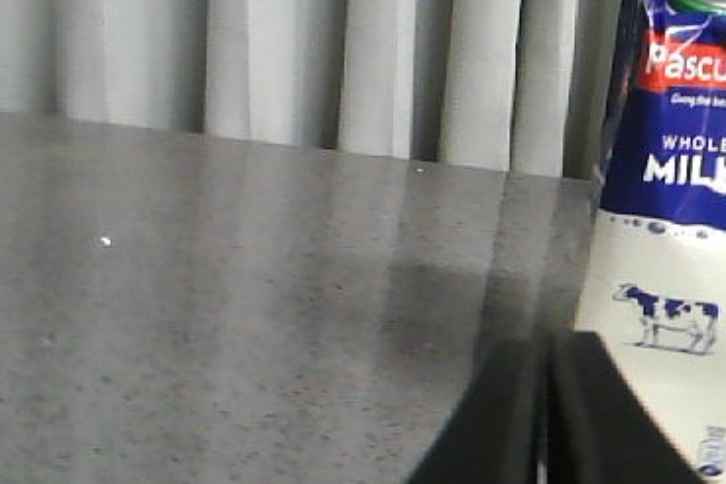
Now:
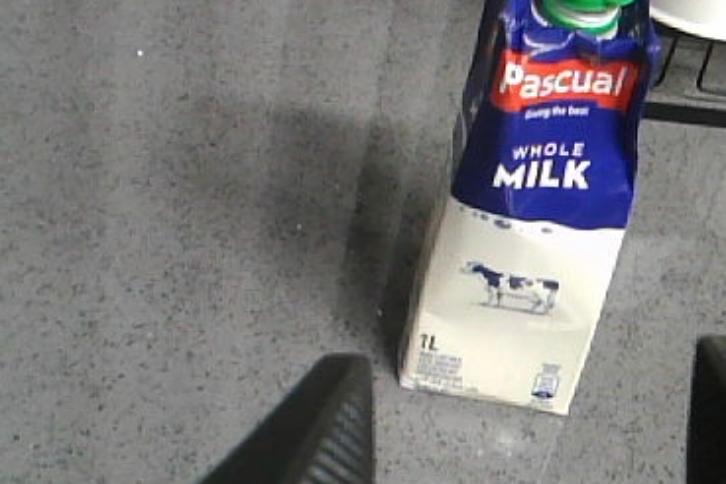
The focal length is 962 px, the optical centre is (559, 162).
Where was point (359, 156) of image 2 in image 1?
[480, 297]
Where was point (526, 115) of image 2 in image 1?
[672, 98]
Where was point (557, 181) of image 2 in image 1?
[709, 180]
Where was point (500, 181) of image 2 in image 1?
[652, 174]
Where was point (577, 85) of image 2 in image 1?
[719, 74]
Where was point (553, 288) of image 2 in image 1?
[713, 314]
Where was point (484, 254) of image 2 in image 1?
[638, 272]
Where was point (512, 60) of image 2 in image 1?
[655, 40]
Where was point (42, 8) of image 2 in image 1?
[177, 199]
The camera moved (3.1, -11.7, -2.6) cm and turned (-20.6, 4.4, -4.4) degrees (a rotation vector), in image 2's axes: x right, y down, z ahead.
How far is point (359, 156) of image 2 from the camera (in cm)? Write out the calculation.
In image 1: (480, 297)
Lens distortion: small
Corrected for the turn = (480, 297) rotated by (20.6, -4.4, 4.4) degrees = (406, -63)
Parallax in y = -63 - 156 = -219 px
Pixels from centre = -63 - 162 = -225 px
Depth = (focal length × move down - pixels from centre × move ahead) / parallax = (962 × (-11.7) - (-225) × (-2.6)) / (-219) = (-11255.4 - 585) / (-219) = -11840.4 / (-219) = 54.1 cm
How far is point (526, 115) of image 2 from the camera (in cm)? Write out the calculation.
In image 1: (672, 98)
Lens distortion: small
Corrected for the turn = (672, 98) rotated by (20.6, -4.4, 4.4) degrees = (623, -265)
Parallax in y = -265 - 115 = -380 px
Pixels from centre = -265 - 162 = -427 px
Depth = (focal length × move down - pixels from centre × move ahead) / parallax = (962 × (-11.7) - (-427) × (-2.6)) / (-380) = (-11255.4 - 1110.2) / (-380) = -12365.6 / (-380) = 32.5 cm
